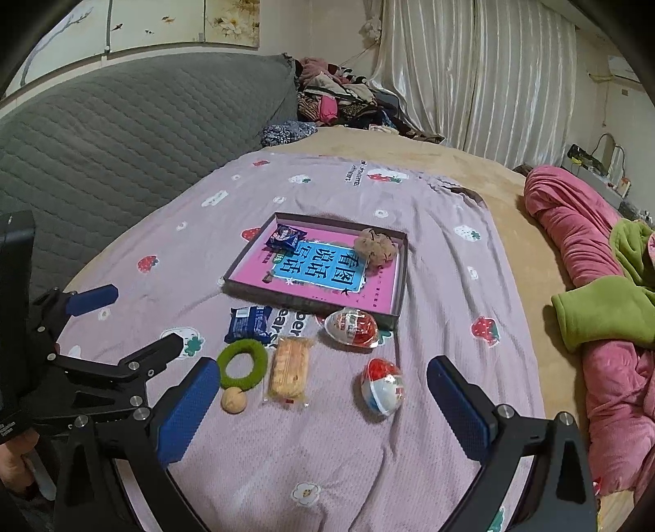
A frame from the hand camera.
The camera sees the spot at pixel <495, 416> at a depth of 6.3 centimetres.
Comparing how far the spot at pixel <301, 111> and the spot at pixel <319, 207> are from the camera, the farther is the spot at pixel <301, 111>.
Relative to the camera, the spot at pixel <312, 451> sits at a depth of 24.1 centimetres.
